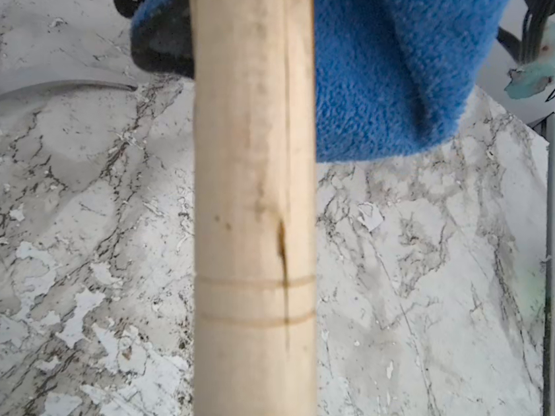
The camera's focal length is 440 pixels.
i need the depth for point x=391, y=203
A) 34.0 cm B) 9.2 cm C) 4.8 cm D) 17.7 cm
A
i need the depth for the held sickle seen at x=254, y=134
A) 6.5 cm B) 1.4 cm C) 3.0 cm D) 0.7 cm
A
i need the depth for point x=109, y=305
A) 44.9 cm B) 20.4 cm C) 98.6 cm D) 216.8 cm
B
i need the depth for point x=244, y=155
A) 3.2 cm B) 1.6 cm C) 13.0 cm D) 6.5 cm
D
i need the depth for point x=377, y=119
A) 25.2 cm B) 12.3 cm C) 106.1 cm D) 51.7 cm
B
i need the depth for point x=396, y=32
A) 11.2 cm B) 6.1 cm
A
